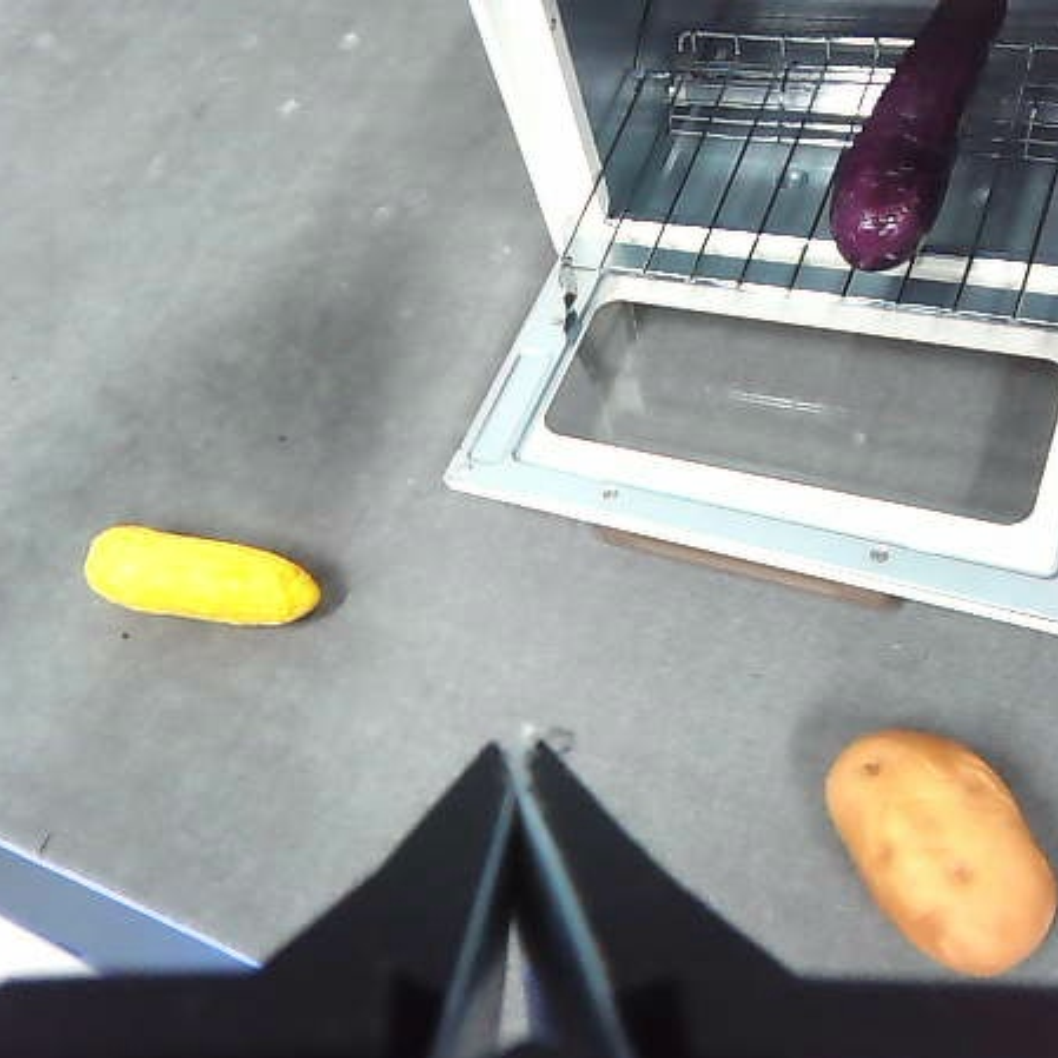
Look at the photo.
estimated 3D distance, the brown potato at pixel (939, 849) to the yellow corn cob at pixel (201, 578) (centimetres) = 35.3
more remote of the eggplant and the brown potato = eggplant
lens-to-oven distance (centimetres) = 47.9
